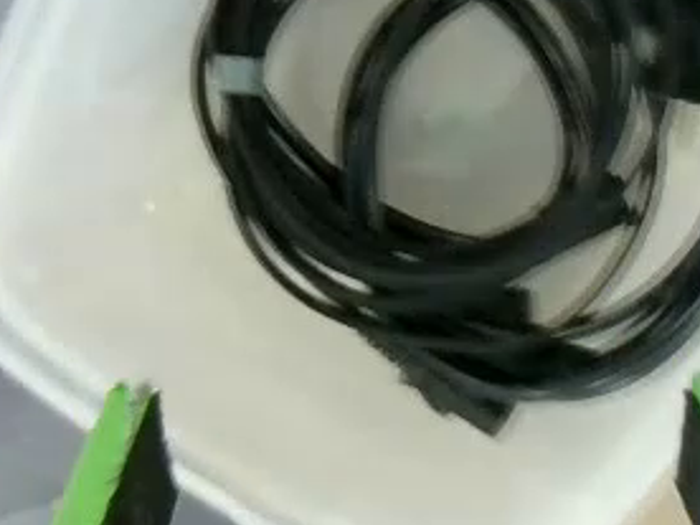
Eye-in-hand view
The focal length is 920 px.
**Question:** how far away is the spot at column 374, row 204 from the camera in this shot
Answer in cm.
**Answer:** 30.1 centimeters

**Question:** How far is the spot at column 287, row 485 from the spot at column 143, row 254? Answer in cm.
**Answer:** 11.2 centimeters

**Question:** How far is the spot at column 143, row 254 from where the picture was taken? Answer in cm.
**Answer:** 33.5 centimeters

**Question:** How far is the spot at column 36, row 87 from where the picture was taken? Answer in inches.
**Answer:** 9.8 inches

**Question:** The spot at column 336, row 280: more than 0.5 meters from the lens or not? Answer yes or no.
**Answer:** No

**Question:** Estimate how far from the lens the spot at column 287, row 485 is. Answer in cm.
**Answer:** 26.8 centimeters

